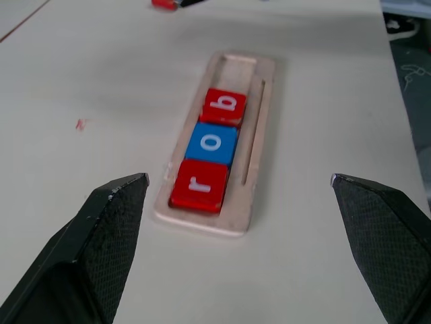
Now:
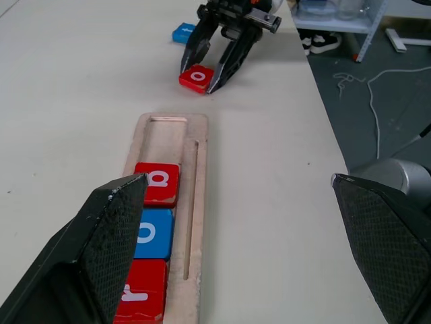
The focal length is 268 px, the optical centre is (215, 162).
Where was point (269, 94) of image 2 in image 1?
[338, 50]
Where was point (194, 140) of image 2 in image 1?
[262, 79]
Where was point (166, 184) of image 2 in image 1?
[233, 109]
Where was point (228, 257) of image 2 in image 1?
[282, 177]
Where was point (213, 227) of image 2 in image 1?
[271, 152]
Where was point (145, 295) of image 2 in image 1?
[208, 187]
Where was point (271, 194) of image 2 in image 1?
[329, 134]
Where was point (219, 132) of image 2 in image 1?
[285, 76]
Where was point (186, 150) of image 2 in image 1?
[253, 86]
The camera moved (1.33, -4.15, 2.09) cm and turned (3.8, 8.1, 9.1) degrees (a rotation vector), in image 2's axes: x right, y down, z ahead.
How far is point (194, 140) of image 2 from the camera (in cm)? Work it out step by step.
Match in image 1: (262, 79)
Lens distortion: small
With the camera's turn undone = (262, 79) rotated by (-3.8, -8.1, -9.1) degrees = (211, 96)
Parallax in y = 96 - 140 = -44 px
Pixels from centre = 96 - 162 = -66 px
Depth = (focal length * move down - pixels from centre * move ahead) / parallax = (268 * (-4.15) - (-66) * 2.09) / (-44) = (-1112.2 - (-137.94)) / (-44) = -974.26 / (-44) = 22.1 cm
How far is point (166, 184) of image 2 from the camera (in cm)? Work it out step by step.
Match in image 1: (233, 109)
Lens distortion: small
With the camera's turn undone = (233, 109) rotated by (-3.8, -8.1, -9.1) degrees = (188, 128)
Parallax in y = 128 - 184 = -56 px
Pixels from centre = 128 - 162 = -34 px
Depth = (focal length * move down - pixels from centre * move ahead) / parallax = (268 * (-4.15) - (-34) * 2.09) / (-56) = (-1112.2 - (-71.06)) / (-56) = -1041.14 / (-56) = 18.6 cm
